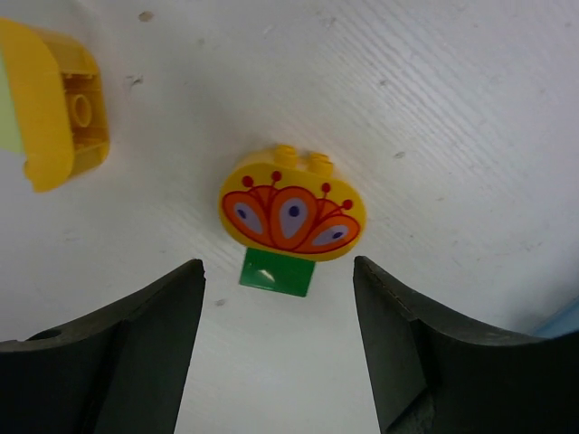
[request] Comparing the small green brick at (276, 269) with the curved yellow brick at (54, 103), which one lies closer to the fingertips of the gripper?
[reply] the small green brick
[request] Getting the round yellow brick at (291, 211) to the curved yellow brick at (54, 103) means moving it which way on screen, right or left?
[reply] left
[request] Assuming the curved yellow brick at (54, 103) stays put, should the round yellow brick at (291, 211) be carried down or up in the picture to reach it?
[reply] up
